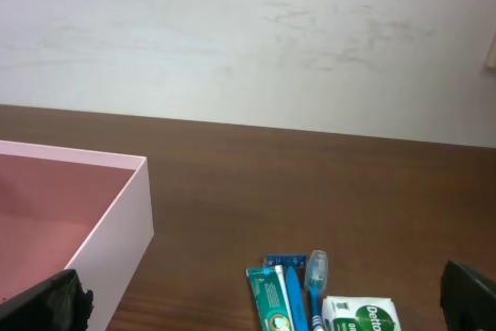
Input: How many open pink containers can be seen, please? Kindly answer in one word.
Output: One
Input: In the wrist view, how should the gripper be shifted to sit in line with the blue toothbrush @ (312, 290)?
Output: 2 inches to the right and 6 inches down
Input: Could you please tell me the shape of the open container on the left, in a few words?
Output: Rectangular box shape
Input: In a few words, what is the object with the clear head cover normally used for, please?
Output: Brushing teeth
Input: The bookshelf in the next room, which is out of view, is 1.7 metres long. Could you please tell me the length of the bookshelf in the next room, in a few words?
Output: 1.7 metres
